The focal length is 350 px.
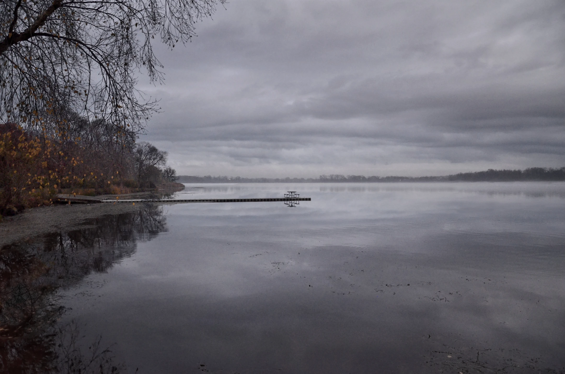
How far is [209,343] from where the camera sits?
19.4ft

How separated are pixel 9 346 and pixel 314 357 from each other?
15.7 ft

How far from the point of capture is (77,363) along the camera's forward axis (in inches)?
203

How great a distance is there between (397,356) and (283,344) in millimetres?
1847

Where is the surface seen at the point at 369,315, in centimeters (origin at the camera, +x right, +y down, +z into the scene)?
(176, 261, 713)

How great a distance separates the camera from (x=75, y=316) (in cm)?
669

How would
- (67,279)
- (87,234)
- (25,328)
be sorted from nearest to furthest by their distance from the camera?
(25,328) → (67,279) → (87,234)

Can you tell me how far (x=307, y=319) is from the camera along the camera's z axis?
691cm

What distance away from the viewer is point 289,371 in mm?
5168

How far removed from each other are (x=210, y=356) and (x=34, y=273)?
7.02 m

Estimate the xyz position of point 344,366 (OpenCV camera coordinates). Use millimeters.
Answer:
(935, 2710, 5301)

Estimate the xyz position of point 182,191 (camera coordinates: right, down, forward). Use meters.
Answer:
(-22.05, 1.08, 77.44)

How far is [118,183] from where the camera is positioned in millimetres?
60938

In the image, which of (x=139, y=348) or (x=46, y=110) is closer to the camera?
(x=139, y=348)

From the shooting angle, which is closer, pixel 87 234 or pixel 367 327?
pixel 367 327

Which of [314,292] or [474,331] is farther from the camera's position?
[314,292]

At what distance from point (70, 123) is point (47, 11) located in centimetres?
243

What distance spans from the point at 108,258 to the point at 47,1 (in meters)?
7.77

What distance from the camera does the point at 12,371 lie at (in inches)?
193

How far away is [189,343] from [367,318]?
341 cm

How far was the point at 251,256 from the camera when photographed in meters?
12.2

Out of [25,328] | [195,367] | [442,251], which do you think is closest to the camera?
[195,367]

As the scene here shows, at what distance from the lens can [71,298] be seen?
7680 millimetres
